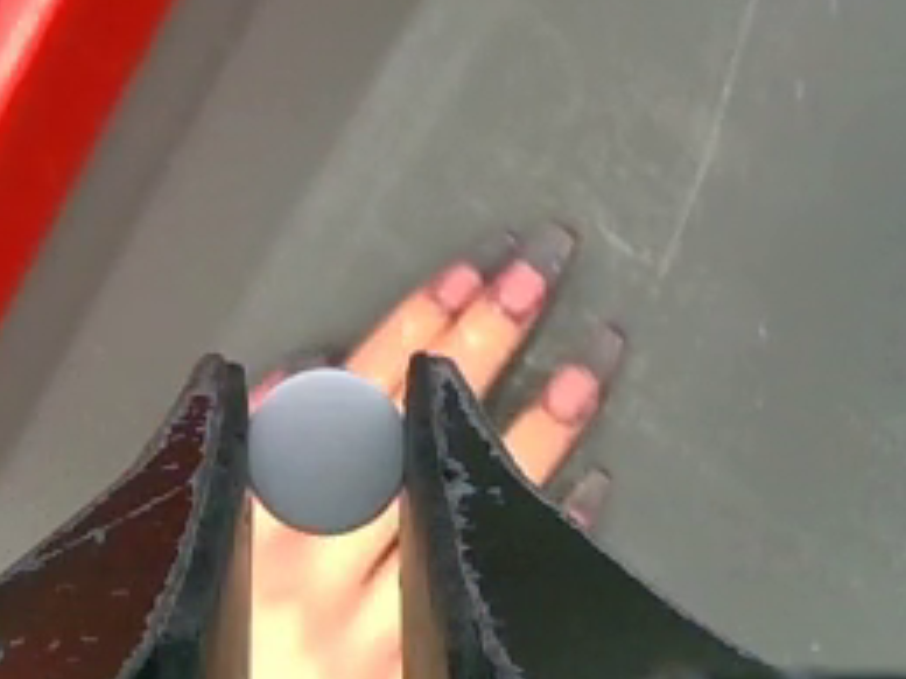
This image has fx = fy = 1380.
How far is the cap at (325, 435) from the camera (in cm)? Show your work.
Real span ≈ 1.6 cm
Edge pixels: (325, 369), (325, 537)
Span in the image = 537 − 369 = 168 px
Distance from the camera = focal length × real span / span in the image = 1380 × 1.6 / 168 = 13.1 cm
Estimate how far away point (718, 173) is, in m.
0.304
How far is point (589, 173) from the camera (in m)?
0.315
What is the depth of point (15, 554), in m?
0.377
